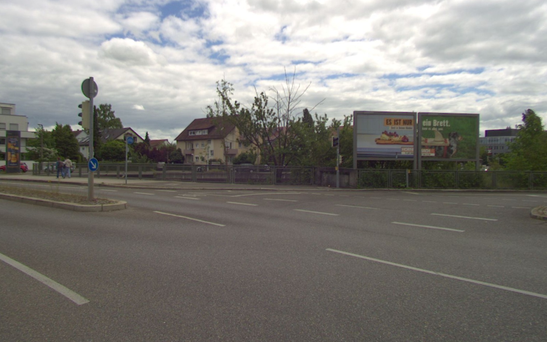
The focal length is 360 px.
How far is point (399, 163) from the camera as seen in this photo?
24126 mm

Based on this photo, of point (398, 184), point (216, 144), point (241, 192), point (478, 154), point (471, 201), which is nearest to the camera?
point (471, 201)

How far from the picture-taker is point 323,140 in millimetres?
22186

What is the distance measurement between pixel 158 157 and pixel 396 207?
61.9 meters

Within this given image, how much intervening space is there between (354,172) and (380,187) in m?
1.76

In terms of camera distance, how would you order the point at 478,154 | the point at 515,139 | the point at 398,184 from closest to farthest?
the point at 398,184
the point at 478,154
the point at 515,139

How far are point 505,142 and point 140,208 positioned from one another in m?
24.9

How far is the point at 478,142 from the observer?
75.5ft

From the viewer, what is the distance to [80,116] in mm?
10597

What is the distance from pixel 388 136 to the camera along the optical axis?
2186 centimetres

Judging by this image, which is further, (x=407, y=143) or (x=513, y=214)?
(x=407, y=143)

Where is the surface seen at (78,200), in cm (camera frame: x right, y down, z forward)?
(-604, 91, 1077)

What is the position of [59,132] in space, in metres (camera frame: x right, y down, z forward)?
(-40.17, -6.90, 64.35)

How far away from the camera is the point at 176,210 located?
34.9 feet

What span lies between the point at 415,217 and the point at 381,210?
147cm

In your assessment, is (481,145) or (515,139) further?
(515,139)

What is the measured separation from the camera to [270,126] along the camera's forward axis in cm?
2344

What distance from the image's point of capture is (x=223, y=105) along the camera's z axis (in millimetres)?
21339

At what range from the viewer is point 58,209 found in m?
10.2

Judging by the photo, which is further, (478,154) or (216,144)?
(216,144)

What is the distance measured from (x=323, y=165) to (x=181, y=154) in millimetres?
58059

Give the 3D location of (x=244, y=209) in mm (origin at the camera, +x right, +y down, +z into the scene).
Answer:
(-914, 1141, 11101)

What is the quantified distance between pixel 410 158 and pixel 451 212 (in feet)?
37.0
